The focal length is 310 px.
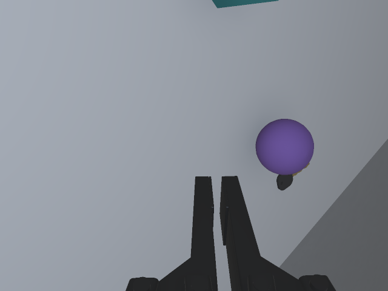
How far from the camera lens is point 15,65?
0.199 meters

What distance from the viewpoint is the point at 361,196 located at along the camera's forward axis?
202.1 cm

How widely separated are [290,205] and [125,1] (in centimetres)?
30.4

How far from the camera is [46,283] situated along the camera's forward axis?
0.253 meters

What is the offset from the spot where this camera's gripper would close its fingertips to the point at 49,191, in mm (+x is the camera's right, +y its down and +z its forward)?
(-117, 14, 104)

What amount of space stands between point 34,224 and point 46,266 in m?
0.040

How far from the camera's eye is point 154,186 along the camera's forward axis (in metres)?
0.281

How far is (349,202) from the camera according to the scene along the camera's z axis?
6.435ft

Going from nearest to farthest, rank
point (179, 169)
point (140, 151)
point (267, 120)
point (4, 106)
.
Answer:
point (4, 106), point (140, 151), point (179, 169), point (267, 120)

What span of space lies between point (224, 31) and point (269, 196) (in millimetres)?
198

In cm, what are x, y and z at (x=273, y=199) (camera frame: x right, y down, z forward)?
(9.6, 6.6, 37.8)

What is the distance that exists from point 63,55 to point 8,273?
167 mm

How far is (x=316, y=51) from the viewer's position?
344mm

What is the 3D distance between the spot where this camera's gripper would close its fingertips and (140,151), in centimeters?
14.7

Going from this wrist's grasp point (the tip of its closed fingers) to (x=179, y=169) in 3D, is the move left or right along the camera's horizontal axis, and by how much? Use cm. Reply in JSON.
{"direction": "left", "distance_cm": 2.2}

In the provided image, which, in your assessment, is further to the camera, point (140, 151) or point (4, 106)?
point (140, 151)

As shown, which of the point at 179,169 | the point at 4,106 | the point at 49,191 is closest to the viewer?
the point at 4,106

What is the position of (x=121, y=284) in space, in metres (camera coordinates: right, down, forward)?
(-0.068, 0.130, 0.292)

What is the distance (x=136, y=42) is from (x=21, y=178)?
12.8cm

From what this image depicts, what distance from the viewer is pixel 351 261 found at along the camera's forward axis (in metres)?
2.213

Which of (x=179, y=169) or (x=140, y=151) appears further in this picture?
(x=179, y=169)

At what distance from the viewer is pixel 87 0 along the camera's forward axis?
0.691 feet

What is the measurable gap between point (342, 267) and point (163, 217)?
7.483ft

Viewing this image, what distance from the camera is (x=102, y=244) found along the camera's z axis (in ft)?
0.886

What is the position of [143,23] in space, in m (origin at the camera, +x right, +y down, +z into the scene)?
(-0.038, -0.091, 0.235)
